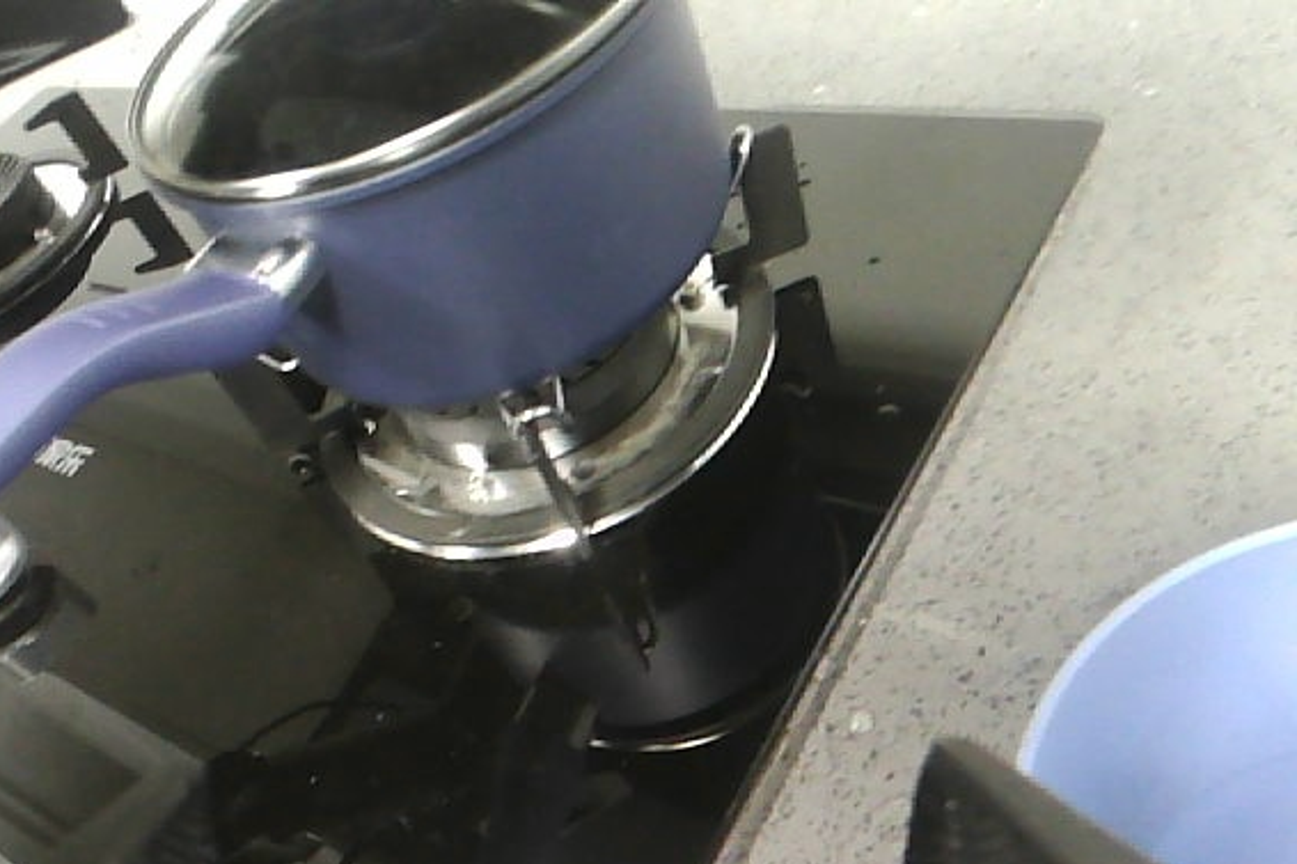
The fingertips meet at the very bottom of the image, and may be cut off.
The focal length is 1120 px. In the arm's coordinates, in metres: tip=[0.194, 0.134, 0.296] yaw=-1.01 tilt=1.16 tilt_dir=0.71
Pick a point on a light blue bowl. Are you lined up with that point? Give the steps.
Light blue bowl: at (1162, 734)
Spot straight below the gripper: below the image
Offset right in the image ≈ 0.086 m
Offset up in the image ≈ 0.071 m
Image right, in the arm's axes = (cos(yaw), sin(yaw)) = (cos(-1.01), sin(-1.01)) = (0.532, -0.847)
Image up, in the arm's axes = (-sin(yaw), cos(yaw)) = (0.847, 0.532)
Move = offset right × image right + offset up × image up = 0.086 × (0.532, -0.847) + 0.071 × (0.847, 0.532) = (0.106, -0.035) m
New position = tip + move = (0.194, 0.134) + (0.106, -0.035) = (0.300, 0.099) m
Length of the move = √(0.106² + (-0.035)²) = 0.112 m
Lined up (within 0.02 m)? 0.112 ≥ 0.02, so no
